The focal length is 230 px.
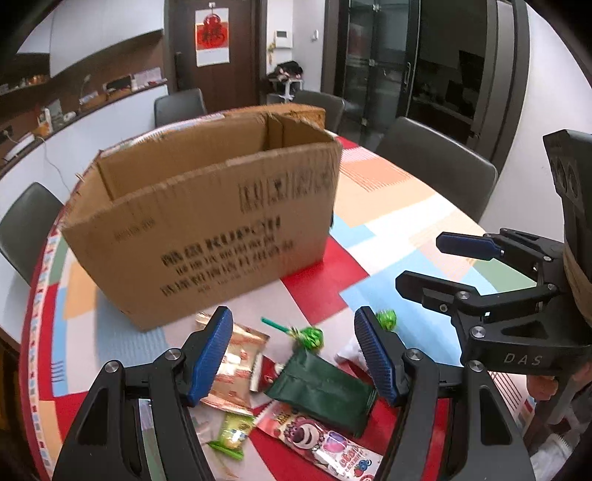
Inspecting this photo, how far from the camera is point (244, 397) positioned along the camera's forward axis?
152 millimetres

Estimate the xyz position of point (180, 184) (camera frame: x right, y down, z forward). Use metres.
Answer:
(-0.070, -0.042, 0.125)

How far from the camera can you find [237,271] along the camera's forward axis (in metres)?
0.210

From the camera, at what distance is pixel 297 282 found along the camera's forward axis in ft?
0.844

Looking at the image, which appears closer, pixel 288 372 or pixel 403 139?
pixel 288 372

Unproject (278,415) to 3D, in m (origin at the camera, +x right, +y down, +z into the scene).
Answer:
(-0.012, 0.134, 0.151)

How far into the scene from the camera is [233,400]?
149 mm

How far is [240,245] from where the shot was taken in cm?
18.8

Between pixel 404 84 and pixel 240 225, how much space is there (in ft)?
5.038

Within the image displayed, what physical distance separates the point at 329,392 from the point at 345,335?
0.229 feet

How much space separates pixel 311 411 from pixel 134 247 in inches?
7.02

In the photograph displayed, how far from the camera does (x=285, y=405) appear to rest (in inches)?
6.23

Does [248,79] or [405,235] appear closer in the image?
[405,235]

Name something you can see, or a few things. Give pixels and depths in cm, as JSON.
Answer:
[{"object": "gold-and-white packet", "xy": [233, 363], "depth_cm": 15.9}, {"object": "open cardboard box", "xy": [207, 229], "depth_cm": 16.0}, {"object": "dark green pouch", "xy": [322, 392], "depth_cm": 15.2}, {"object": "small light green packet", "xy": [233, 437], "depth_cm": 13.1}, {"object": "worktop", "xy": [400, 221], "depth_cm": 34.4}, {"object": "green stick", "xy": [307, 336], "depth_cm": 18.9}]

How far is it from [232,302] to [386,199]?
32.1 cm

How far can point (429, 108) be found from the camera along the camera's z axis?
7.534 feet

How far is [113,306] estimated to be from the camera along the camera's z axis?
8.54 inches

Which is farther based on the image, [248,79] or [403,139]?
[248,79]
